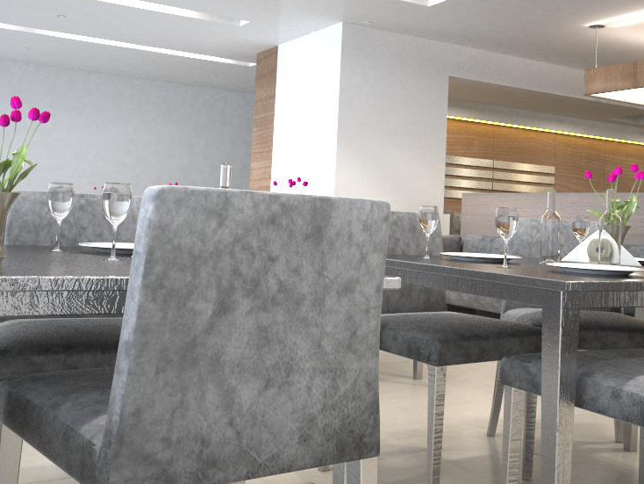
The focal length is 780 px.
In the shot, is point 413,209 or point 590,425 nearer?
point 590,425

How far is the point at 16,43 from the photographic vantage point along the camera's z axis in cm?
859

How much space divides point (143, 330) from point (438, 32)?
659 centimetres

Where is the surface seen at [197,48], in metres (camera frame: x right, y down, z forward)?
(-1.36, -2.11, 8.37)

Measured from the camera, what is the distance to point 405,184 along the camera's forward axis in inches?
288

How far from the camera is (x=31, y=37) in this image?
8224 mm

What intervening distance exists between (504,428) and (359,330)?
755 mm

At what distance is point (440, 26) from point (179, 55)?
335 cm

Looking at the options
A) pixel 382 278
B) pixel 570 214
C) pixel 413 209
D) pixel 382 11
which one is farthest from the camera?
pixel 413 209

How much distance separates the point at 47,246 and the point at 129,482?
93 cm

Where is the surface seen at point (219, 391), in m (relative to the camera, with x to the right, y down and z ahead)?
(-0.13, 0.19, 1.02)

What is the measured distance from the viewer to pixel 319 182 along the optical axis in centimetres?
715

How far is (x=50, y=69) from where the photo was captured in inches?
392

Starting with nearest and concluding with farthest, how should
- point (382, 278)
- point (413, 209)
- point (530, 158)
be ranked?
point (382, 278)
point (413, 209)
point (530, 158)

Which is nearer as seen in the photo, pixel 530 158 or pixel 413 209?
pixel 413 209

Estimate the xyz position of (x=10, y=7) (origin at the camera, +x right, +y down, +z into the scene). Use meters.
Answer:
(-2.85, -2.14, 6.98)

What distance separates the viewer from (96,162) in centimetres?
1033

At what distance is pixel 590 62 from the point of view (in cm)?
807

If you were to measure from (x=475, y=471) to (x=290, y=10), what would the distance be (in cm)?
503

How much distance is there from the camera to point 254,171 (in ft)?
27.6

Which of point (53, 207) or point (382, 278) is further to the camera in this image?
point (53, 207)

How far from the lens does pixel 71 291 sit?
1.06 meters

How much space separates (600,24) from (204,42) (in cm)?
395
